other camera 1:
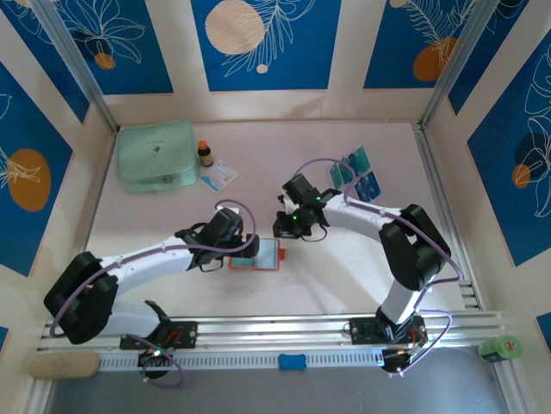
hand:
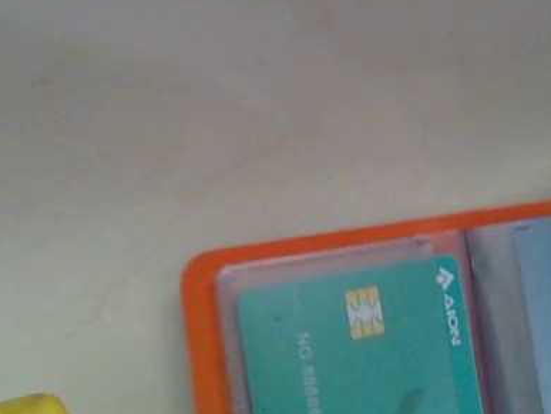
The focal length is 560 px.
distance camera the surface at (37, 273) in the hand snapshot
about 5.4 inches
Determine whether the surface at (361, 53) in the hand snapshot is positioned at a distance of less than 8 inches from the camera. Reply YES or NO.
YES
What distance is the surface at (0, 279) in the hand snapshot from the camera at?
about 5.3 inches
